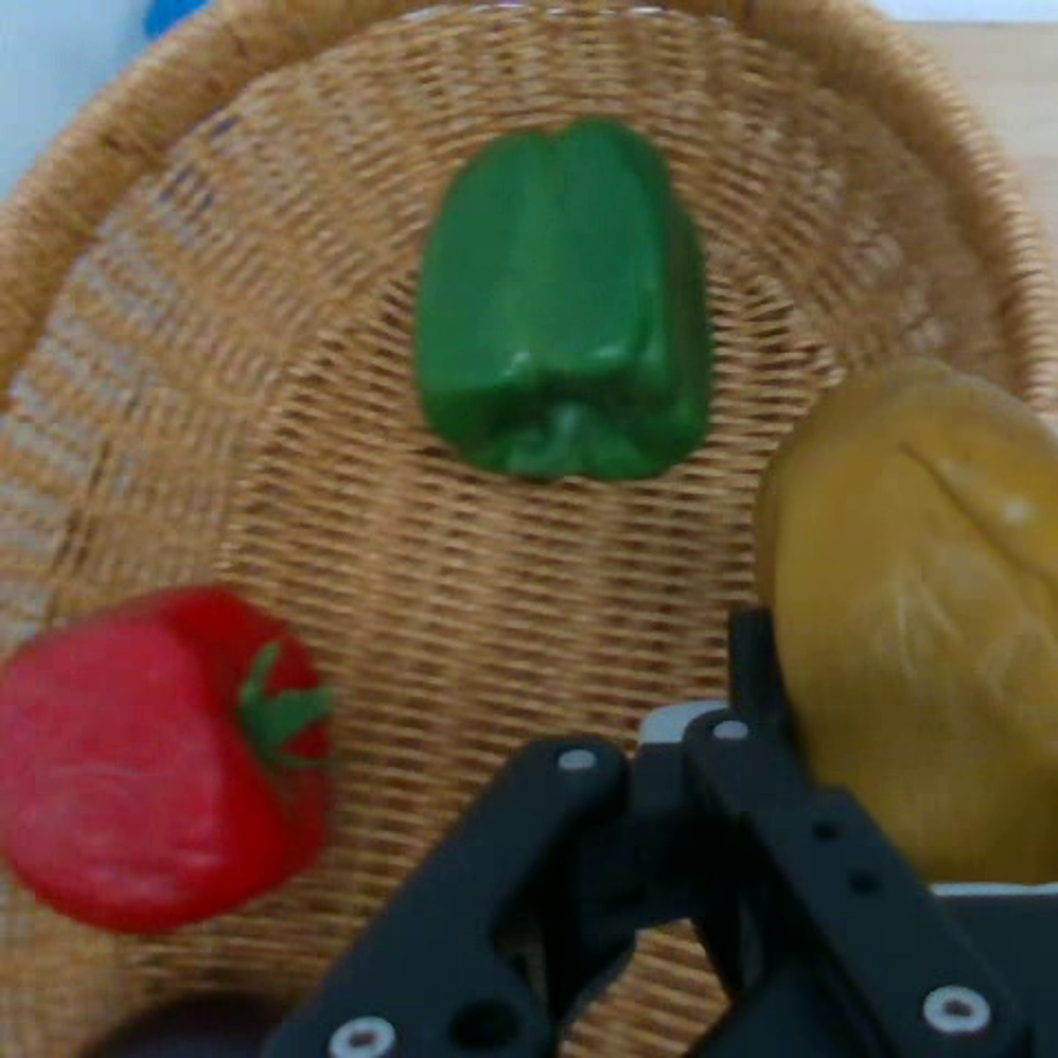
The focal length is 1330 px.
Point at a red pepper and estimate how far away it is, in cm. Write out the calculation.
Pixel: (153, 748)
Edge pixels: (164, 591), (164, 933)
Size in pixels = 933 - 591 = 342 px
True size ≈ 7.5 cm
Depth = focal length × true size / size in pixels = 1330 × 7.5 / 342 = 29.2 cm
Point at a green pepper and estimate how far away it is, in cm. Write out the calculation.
Pixel: (565, 298)
Edge pixels: (563, 128), (563, 479)
Size in pixels = 479 - 128 = 351 px
True size ≈ 8.5 cm
Depth = focal length × true size / size in pixels = 1330 × 8.5 / 351 = 32.2 cm
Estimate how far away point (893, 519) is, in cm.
16.4
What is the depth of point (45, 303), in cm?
34.7
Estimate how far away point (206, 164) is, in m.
0.364
